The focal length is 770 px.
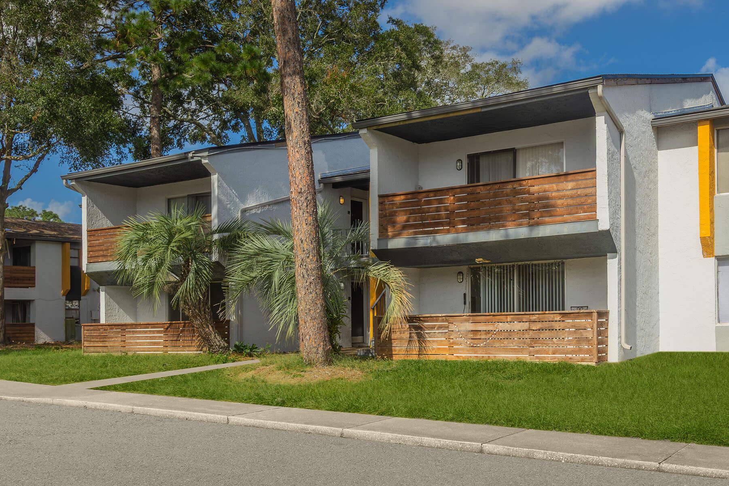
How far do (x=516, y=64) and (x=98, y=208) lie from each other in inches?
967

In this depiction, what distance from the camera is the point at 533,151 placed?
64.1ft

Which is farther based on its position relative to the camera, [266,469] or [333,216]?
[333,216]

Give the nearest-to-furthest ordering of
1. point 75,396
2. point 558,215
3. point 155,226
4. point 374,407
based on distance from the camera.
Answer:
point 374,407
point 75,396
point 558,215
point 155,226

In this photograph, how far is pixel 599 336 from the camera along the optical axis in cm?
1590

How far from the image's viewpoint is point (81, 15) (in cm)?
2863

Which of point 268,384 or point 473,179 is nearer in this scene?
point 268,384

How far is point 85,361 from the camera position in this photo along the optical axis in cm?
2033

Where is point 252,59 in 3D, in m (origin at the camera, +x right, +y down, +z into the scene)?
(-3.51, -5.74, 24.31)

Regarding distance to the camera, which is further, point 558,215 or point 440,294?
point 440,294

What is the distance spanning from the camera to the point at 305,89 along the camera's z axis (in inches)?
619

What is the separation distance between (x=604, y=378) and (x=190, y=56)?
21.4 metres

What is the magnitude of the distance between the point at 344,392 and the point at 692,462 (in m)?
6.46

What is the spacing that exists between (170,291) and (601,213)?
14.5 meters

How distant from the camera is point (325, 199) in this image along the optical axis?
23.0m

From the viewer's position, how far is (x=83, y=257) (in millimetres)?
26283

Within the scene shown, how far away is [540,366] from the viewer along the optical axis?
14953 millimetres

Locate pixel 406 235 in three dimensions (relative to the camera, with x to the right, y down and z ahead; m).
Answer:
(1.04, -0.19, 19.05)

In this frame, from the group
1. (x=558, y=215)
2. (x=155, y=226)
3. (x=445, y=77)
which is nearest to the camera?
(x=558, y=215)

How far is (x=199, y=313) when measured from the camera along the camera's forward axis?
2075cm

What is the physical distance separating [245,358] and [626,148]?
10648 millimetres

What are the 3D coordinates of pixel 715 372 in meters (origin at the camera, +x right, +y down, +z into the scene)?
(6.23, 2.30, 13.43)

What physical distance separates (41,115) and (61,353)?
8326mm
